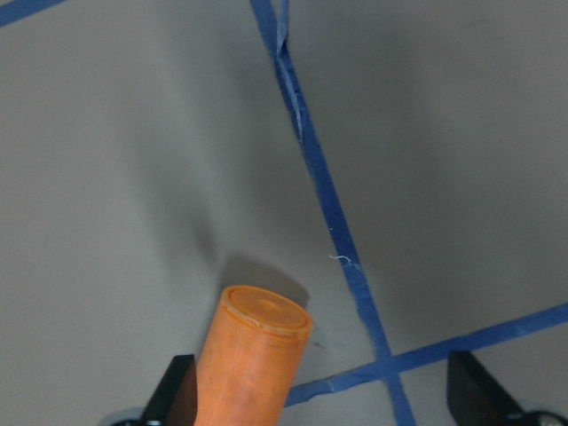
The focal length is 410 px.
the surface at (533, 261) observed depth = 210 mm
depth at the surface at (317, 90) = 206 mm
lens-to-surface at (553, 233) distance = 208 mm
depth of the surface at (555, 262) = 210 mm
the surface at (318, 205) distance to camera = 214 mm
